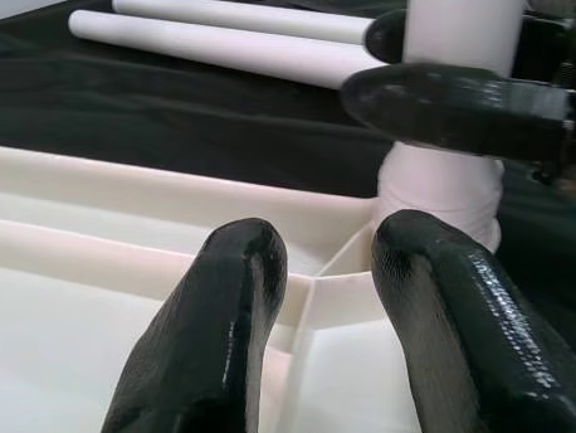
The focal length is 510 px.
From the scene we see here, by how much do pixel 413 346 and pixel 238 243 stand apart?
1.24 inches

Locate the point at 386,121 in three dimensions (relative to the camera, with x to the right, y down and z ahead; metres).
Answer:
(0.031, -0.030, 0.161)

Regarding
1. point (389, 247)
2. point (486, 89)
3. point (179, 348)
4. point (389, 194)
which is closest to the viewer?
point (179, 348)

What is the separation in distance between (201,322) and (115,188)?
0.682ft

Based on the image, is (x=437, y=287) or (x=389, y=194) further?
(x=389, y=194)

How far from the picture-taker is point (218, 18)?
1.577ft

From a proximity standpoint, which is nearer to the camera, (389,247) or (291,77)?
(389,247)

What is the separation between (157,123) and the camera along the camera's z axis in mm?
366

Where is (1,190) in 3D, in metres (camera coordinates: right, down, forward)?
(-0.154, -0.014, 0.275)

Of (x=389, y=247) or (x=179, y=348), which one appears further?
(x=389, y=247)

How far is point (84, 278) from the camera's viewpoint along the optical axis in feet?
0.753

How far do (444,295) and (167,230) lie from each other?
0.203 metres

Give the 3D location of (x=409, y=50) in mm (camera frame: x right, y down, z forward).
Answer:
(42, -57, 176)

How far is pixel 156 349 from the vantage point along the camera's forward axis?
0.209 feet

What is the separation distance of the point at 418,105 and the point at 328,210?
88 millimetres

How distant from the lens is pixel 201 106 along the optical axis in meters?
0.390

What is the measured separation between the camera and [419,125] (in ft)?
0.511

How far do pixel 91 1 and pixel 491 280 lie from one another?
66.1 centimetres

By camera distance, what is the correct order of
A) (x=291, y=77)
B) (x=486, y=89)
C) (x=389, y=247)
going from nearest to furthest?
(x=389, y=247) → (x=486, y=89) → (x=291, y=77)

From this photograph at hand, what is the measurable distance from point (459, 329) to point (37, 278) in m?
0.221

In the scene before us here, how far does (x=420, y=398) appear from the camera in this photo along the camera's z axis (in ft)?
0.251

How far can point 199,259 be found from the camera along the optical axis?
7.9cm

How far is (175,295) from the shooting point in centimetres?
7.2
